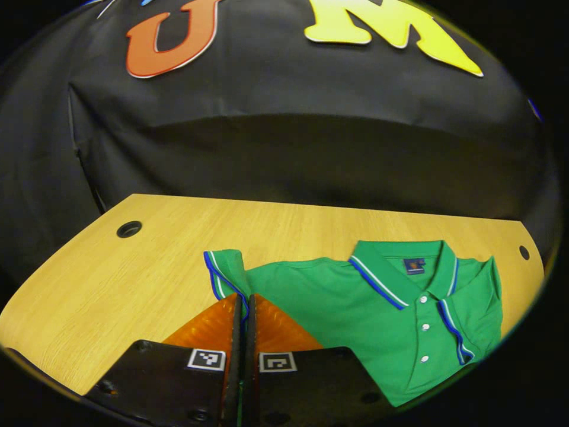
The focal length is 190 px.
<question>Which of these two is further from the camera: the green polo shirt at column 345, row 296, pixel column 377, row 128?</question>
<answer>pixel column 377, row 128</answer>
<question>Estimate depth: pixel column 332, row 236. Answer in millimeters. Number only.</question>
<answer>267</answer>
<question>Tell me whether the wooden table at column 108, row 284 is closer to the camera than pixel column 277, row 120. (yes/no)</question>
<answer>yes</answer>
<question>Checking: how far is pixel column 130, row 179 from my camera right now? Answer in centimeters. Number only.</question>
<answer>37.2</answer>
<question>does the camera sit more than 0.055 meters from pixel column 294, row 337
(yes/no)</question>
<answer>yes</answer>
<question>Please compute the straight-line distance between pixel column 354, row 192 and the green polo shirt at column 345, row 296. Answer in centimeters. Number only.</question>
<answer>21.0</answer>
